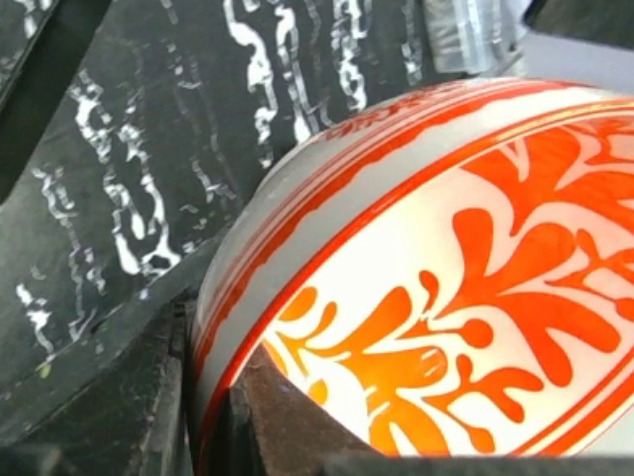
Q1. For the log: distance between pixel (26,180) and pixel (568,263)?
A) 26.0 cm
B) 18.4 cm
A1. A)

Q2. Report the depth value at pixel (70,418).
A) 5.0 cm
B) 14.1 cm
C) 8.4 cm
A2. C)

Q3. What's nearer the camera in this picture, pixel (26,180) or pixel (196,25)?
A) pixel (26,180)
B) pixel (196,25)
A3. A)

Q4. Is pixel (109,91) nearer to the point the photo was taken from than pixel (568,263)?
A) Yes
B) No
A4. B)

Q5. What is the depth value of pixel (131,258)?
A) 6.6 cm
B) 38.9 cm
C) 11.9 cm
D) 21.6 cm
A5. B)

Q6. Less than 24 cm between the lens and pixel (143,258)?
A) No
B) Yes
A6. A)

